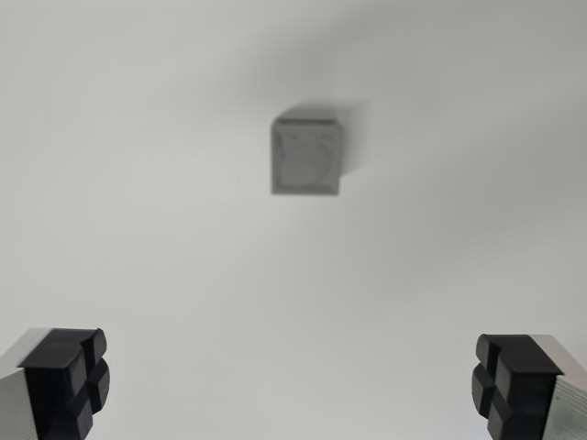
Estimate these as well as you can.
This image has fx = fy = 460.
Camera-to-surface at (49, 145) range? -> In this image, the depth of the surface at (49, 145) is roughly 41.0 centimetres.
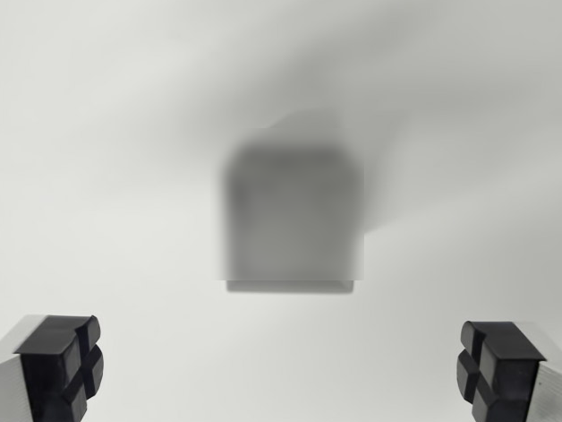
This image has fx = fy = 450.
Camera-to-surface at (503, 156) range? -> In this image, the depth of the surface at (503, 156) is roughly 22.3 centimetres.
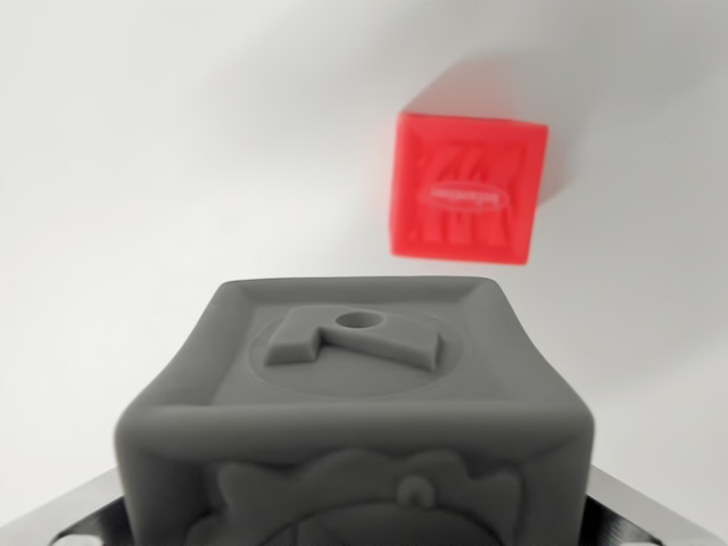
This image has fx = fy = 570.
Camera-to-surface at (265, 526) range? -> In this image, the depth of the surface at (265, 526) is roughly 7.2 centimetres.
